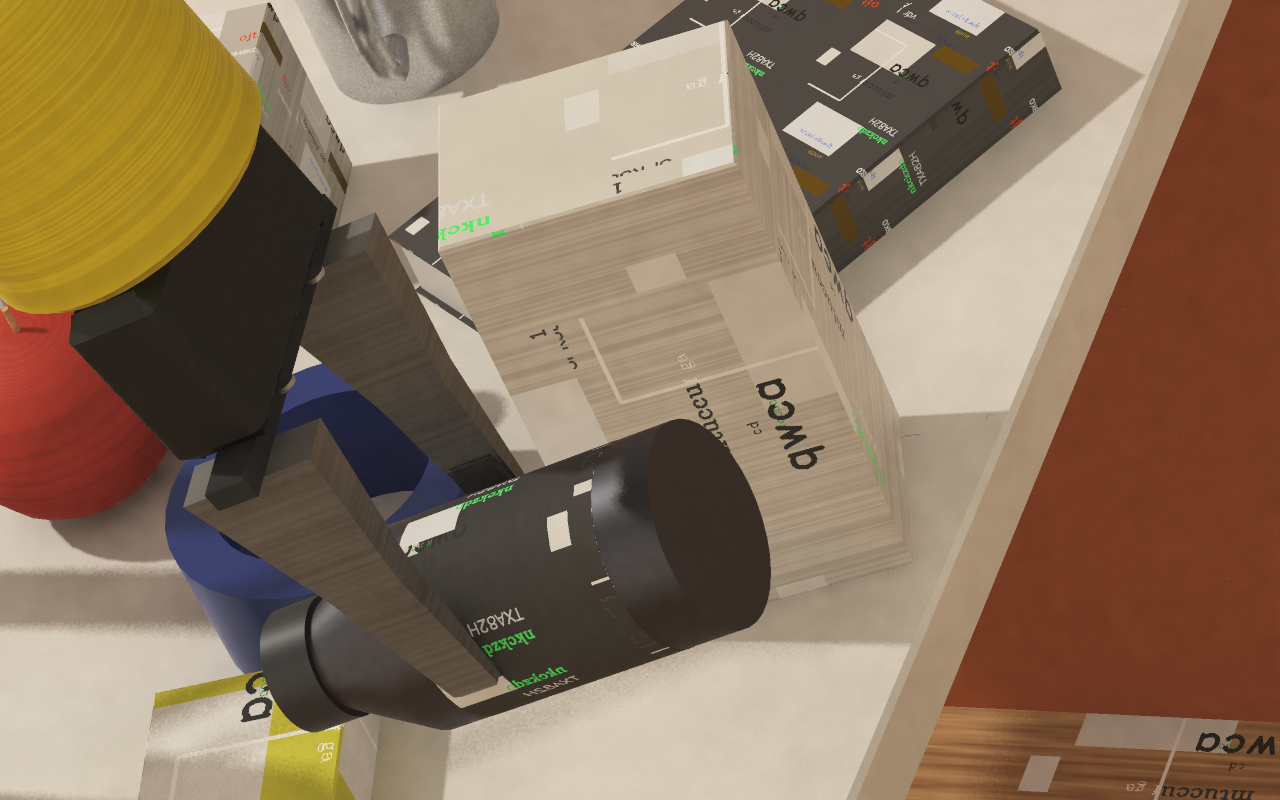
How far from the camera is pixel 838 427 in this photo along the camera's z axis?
1585 millimetres

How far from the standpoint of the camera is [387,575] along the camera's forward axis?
3.698ft

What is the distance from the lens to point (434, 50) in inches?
73.93

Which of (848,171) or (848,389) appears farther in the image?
(848,171)

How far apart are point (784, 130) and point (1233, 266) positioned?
566 mm

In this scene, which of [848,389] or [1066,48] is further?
[1066,48]

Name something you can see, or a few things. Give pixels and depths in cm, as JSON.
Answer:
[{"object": "bottle", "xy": [548, 583], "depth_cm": 114.4}]

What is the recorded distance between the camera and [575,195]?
1.530 meters

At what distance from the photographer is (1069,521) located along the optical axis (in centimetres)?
245.2

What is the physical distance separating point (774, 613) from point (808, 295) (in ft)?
0.376

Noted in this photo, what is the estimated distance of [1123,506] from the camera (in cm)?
243.0

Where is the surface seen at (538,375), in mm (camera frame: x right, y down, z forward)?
(-31, -7, 1568)

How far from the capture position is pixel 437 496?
1.650 meters

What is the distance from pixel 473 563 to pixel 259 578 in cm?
50.4

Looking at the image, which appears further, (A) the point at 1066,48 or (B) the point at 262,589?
(A) the point at 1066,48

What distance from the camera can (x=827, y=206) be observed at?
172.3 cm

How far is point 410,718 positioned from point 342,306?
0.316 feet

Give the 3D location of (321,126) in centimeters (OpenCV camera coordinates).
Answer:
(-11.3, -9.7, 184.9)
